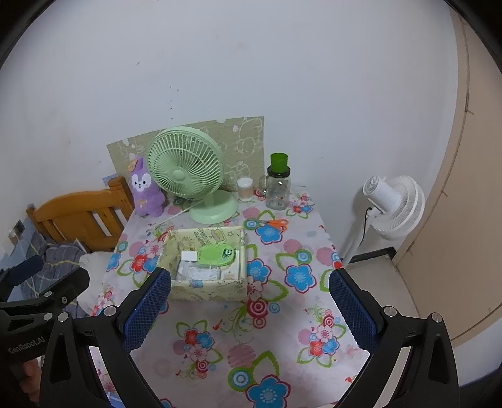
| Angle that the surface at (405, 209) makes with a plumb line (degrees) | 32 degrees |
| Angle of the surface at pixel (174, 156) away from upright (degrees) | 4 degrees |
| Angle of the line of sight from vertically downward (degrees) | 52 degrees |
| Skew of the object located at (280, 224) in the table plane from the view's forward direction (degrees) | 68 degrees |
